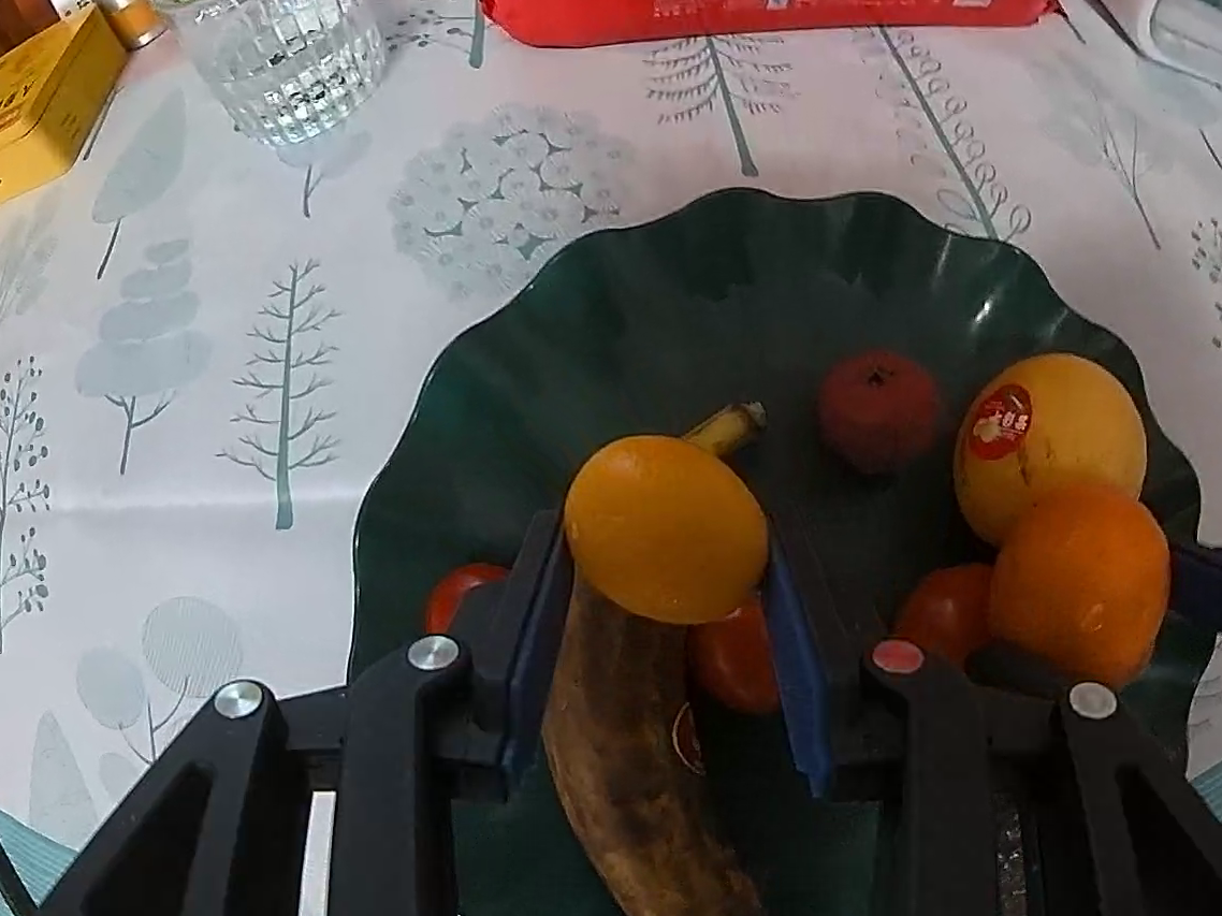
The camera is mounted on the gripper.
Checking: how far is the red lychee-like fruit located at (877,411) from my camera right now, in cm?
~15.9 cm
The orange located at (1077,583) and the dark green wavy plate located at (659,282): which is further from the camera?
the dark green wavy plate
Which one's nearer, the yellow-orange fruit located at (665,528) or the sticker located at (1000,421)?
the yellow-orange fruit
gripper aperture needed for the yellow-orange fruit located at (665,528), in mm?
~34 mm
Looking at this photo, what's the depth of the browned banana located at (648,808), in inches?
~4.6 in
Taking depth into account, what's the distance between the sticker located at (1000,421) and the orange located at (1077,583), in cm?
~5.2 cm
